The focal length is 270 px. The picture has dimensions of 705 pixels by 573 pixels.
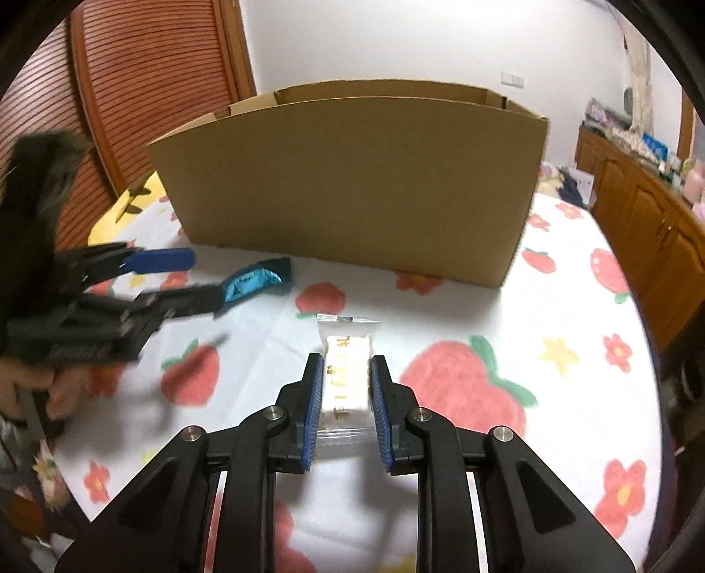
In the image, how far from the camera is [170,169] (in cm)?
18.6

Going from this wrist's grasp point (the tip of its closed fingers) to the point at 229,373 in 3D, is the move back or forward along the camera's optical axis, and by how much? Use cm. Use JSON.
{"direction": "forward", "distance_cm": 2.3}

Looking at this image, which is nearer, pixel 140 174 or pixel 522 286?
pixel 522 286

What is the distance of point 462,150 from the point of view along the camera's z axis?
11.4 centimetres

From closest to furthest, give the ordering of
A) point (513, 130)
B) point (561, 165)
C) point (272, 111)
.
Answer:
point (513, 130) → point (272, 111) → point (561, 165)

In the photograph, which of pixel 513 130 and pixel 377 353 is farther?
pixel 377 353

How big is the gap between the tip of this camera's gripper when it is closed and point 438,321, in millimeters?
70

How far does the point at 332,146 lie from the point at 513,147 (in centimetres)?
9.8

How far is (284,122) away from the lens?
0.432 ft

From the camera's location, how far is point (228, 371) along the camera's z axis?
0.153m

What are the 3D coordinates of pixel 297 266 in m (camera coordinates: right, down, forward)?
(-0.038, -0.021, 0.214)

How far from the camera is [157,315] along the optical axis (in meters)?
0.112

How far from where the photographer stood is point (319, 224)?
0.614ft

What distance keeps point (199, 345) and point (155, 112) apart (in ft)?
3.132

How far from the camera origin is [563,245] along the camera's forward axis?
20.1 cm

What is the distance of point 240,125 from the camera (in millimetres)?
139

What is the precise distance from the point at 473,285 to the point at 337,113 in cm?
14.4

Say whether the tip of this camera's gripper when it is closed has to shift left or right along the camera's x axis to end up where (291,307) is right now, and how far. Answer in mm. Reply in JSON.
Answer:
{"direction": "left", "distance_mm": 38}

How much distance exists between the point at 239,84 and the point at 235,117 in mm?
1222

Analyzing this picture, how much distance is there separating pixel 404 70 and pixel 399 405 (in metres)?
2.069

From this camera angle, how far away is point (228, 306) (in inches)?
7.54

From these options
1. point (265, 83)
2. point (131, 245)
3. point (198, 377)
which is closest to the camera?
point (198, 377)

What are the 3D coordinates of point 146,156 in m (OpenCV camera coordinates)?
(-0.662, -0.451, 0.638)

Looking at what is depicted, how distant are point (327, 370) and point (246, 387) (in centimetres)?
6.5

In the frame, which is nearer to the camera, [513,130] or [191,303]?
[513,130]

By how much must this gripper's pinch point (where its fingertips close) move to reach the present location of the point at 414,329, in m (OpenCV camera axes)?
(0.041, -0.014, 0.033)

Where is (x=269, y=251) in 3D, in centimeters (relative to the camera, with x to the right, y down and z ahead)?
(-6.7, -3.5, 23.0)
